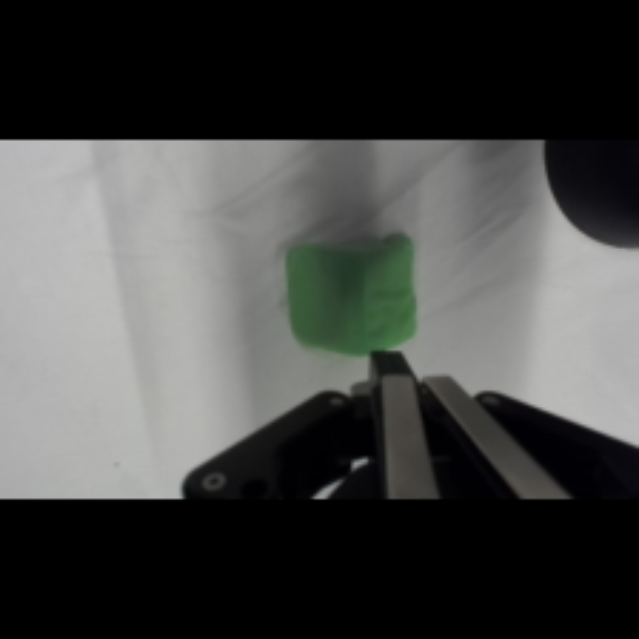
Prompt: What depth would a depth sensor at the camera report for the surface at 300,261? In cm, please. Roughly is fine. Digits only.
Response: 26

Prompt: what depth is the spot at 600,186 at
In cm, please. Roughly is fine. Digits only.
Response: 24

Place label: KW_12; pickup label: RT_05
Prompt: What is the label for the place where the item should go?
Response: The item should go to the place labelled KW_12.

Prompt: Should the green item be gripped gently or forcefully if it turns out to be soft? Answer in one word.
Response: Gently

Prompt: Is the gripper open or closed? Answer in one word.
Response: Closed

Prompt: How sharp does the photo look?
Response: The photo looks soft and slightly blurry.

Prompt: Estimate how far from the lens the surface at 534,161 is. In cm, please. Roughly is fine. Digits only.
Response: 26

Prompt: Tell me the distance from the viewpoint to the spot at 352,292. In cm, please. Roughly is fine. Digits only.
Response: 24

